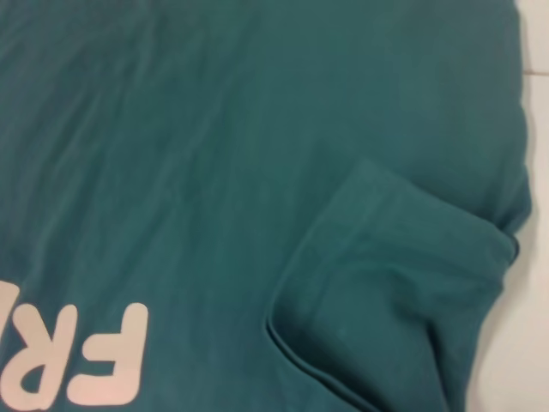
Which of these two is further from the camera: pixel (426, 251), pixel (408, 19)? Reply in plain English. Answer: From the camera's viewpoint, the farther of pixel (426, 251) and pixel (408, 19) is pixel (408, 19).
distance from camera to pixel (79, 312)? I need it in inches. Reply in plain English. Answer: The image puts pixel (79, 312) at a depth of 10.3in.
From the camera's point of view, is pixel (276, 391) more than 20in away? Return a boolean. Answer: False
